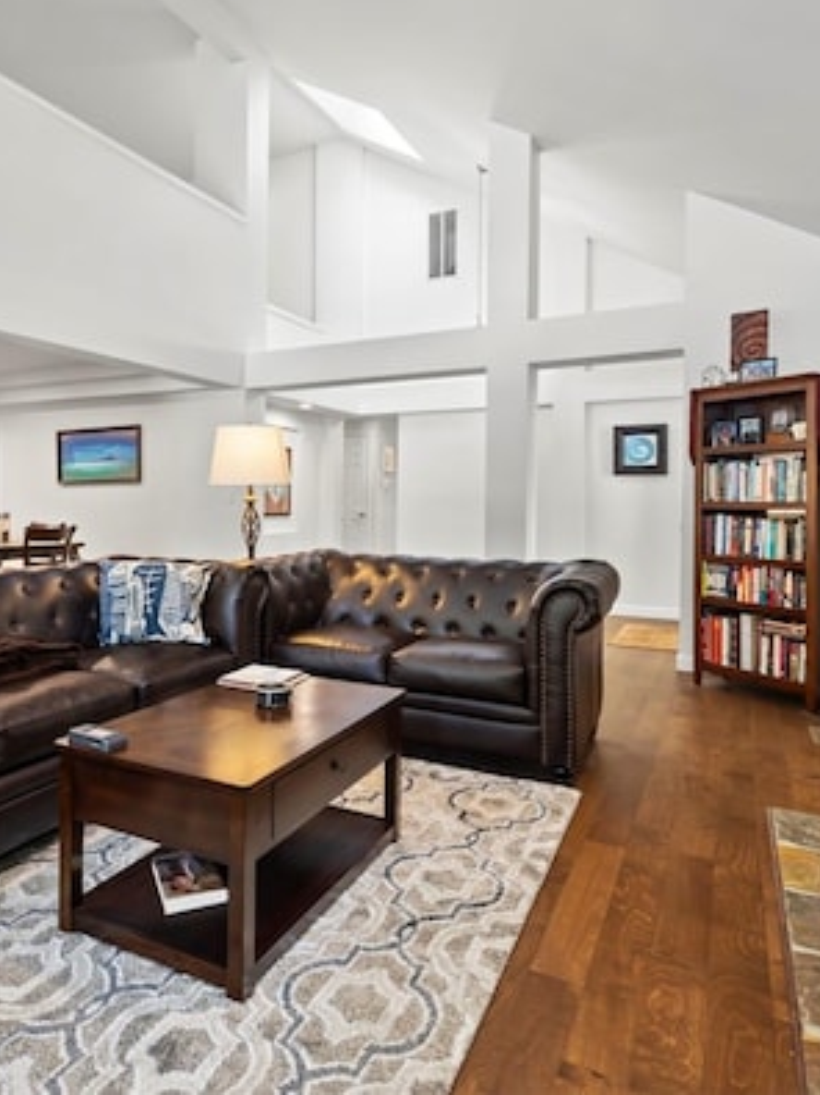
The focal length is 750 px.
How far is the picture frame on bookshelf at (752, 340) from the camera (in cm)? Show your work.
Opposite edges: (739, 311), (739, 372)
True span ≈ 36.3 cm
Span in pixels = 372 − 311 = 61 px
Depth = focal length × true span / span in pixels = 750 × 36.3 / 61 = 446.3 cm
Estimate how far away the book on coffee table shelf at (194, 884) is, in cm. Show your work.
Opposite edges: (154, 884), (227, 884)
True span ≈ 18.3 cm
Span in pixels = 227 − 154 = 73 px
Depth = focal length × true span / span in pixels = 750 × 18.3 / 73 = 188.0 cm
